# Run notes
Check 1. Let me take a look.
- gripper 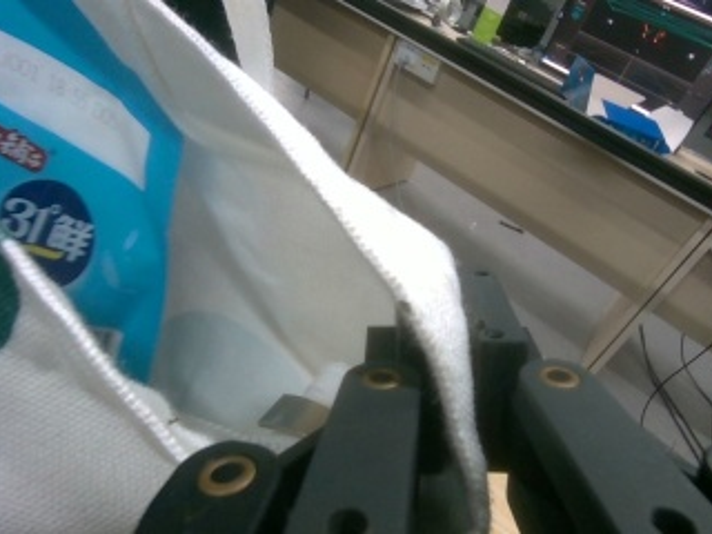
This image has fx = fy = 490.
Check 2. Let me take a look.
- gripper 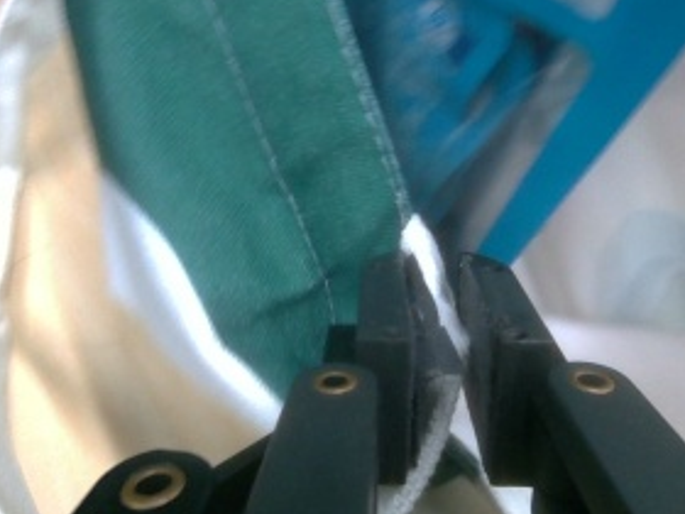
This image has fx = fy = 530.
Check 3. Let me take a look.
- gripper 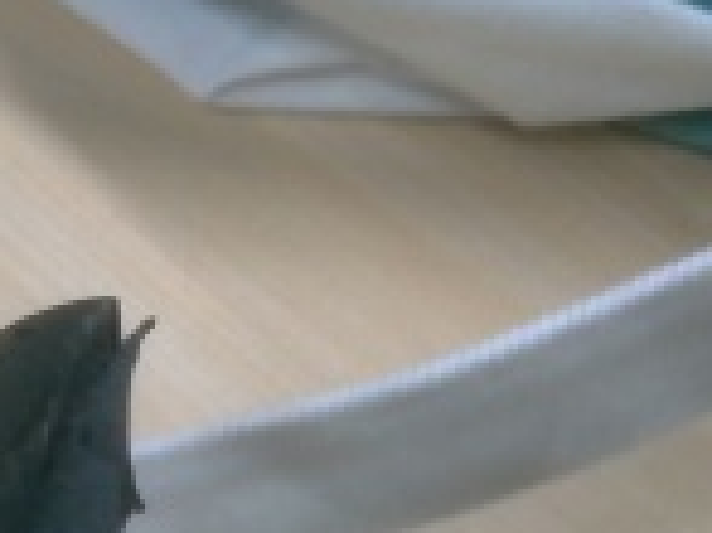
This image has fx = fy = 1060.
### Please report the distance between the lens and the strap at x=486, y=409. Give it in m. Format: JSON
{"result_m": 0.13}

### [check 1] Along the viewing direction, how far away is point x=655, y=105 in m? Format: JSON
{"result_m": 1.48}

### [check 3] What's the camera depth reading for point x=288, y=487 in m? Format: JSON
{"result_m": 0.13}

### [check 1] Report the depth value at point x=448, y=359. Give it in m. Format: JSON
{"result_m": 0.08}

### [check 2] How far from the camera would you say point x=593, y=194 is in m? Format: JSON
{"result_m": 0.26}

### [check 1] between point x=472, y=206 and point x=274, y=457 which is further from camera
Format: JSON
{"result": "point x=472, y=206"}

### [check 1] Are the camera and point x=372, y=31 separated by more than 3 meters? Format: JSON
{"result": false}

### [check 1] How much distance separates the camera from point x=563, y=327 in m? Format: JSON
{"result_m": 1.95}

